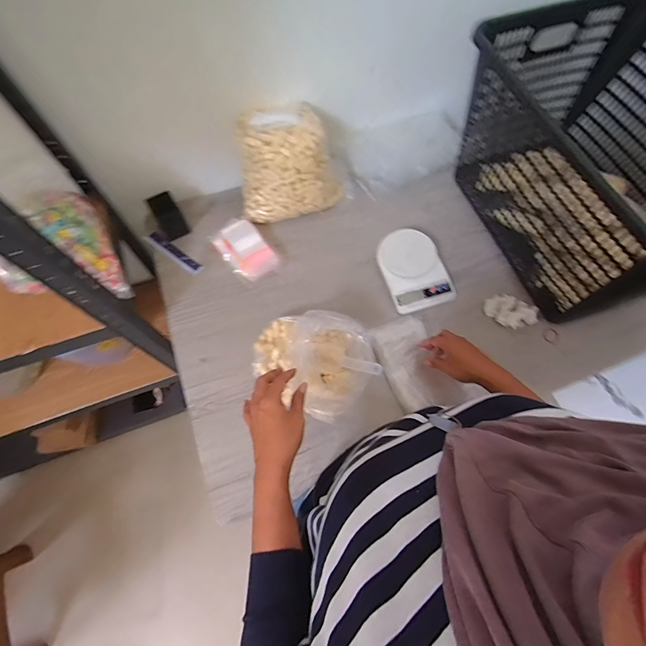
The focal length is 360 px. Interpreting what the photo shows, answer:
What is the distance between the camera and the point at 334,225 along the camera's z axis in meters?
0.816

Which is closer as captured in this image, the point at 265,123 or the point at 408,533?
the point at 408,533

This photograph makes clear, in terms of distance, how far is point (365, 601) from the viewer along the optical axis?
20.4cm

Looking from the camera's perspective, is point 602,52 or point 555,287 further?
point 602,52

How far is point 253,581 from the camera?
1.261ft

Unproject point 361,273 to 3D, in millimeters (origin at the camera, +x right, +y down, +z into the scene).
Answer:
(87, -112, 803)

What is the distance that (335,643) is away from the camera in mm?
199

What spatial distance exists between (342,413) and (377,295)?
0.940 feet

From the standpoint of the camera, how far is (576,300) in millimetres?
654

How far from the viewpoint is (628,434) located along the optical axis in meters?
0.250

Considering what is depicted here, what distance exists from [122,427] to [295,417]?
1.130m

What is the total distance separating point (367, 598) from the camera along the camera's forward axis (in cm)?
20.6

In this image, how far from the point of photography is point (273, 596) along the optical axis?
0.376 metres

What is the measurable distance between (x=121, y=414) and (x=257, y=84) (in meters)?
1.142

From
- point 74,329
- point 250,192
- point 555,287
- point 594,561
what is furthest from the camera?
point 250,192

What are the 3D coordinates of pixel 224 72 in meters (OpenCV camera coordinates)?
(-0.190, -0.482, 0.685)

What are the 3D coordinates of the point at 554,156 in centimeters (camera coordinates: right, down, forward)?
(36.6, -26.3, 56.4)

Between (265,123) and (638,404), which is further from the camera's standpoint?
(638,404)

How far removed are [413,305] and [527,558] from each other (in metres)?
0.602

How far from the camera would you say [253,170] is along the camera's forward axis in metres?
0.709

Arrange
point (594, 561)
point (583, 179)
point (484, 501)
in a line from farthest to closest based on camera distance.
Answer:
point (583, 179)
point (484, 501)
point (594, 561)

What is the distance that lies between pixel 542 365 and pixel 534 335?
63mm

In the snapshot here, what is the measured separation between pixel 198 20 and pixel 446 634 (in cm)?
85.4
